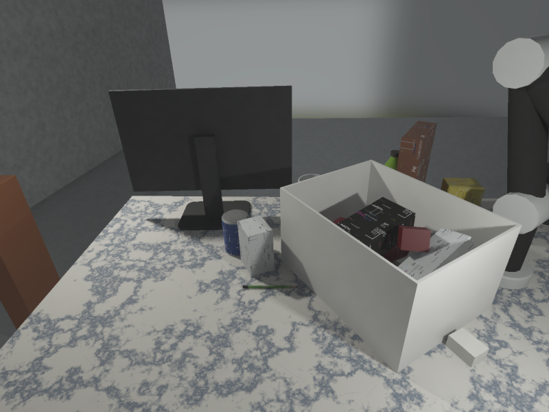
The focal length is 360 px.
**need distance the block near 466,347 to the spot at pixel 169,141
Tell me briefly.**
Roughly 89.0 cm.

**The box near 378,224 vs the block near 466,347, which is nearer the lens? Tell me briefly.**
The block.

**Could you check if the can near 232,230 is closer to the camera than 200 cm? (yes/no)**
yes

**how far away is the spot at pixel 342,198 from the camera in this shot
Tell me briefly.**
Estimated at 97.9 cm.

**how far away is the spot at pixel 318,237 from the camera in this shot
Tell me briefly.**
About 76.7 cm from the camera.

**Report the depth value at the spot at pixel 154,116. Answer in a sentence.**
That's 100.4 cm.

